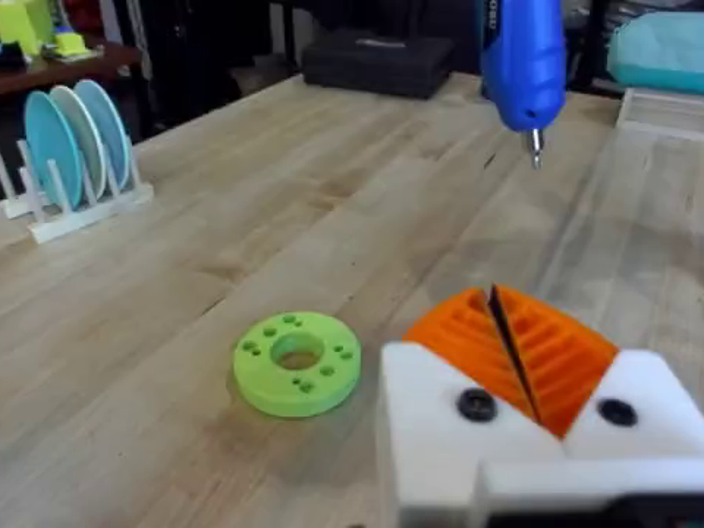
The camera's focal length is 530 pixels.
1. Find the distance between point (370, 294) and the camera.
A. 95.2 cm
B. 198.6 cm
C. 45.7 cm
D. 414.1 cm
C
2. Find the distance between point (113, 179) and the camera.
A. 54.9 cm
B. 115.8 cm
A
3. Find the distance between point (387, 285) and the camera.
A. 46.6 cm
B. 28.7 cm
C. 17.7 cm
A
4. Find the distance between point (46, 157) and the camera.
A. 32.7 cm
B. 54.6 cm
B
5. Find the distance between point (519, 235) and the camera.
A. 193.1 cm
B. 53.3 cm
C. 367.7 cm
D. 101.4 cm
B
